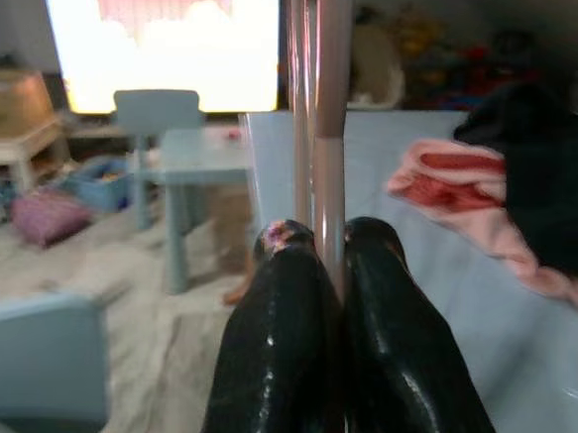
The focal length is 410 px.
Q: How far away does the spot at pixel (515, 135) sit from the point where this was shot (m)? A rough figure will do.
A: ~0.37 m
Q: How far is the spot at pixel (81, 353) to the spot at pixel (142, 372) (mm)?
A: ~777 mm
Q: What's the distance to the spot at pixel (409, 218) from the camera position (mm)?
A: ~365 mm
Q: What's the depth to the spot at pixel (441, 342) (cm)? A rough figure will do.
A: ~6 cm
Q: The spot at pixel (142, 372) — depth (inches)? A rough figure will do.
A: ~44 in
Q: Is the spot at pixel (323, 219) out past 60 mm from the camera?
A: Yes
